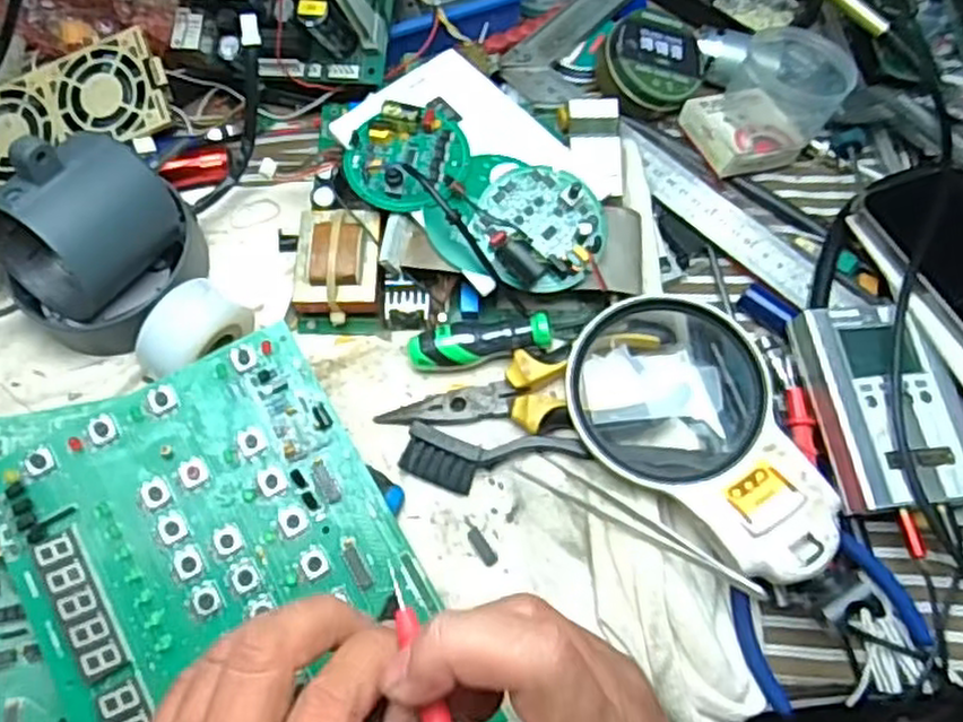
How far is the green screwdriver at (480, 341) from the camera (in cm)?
44.5
